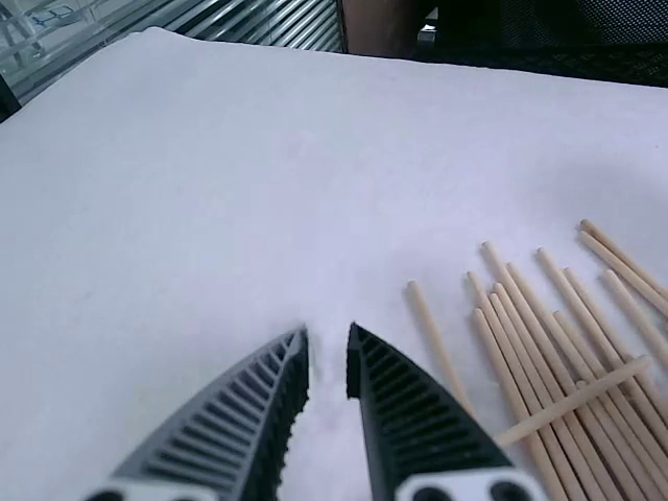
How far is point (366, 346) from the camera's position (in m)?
0.126

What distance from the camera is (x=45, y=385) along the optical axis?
0.786ft

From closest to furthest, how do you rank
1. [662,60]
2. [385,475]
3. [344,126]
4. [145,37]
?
[385,475], [344,126], [145,37], [662,60]

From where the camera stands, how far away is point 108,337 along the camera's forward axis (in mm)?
255

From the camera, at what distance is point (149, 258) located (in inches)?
11.53

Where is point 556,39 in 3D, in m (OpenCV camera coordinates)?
(0.294, -0.281, 0.628)

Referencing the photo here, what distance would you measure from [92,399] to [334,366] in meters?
0.120

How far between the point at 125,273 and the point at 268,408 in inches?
8.64

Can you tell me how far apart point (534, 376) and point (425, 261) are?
8.5 centimetres

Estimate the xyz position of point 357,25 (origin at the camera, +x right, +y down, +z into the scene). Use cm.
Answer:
(4.6, -46.5, 97.5)

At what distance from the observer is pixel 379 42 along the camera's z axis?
997 millimetres

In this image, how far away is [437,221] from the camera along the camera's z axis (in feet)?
0.957

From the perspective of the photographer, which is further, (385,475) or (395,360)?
(395,360)

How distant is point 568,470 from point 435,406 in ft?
0.426

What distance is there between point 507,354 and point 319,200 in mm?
153

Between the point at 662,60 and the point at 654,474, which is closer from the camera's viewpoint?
the point at 654,474

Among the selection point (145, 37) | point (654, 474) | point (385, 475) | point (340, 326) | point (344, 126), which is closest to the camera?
point (385, 475)

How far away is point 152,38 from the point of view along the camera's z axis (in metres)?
0.515

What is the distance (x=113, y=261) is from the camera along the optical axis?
29.4cm

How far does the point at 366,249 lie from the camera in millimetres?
281

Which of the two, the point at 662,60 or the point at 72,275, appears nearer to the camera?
the point at 72,275

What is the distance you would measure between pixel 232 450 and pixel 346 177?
259 mm

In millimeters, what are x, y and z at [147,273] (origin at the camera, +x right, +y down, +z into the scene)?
(-113, 14, 284)
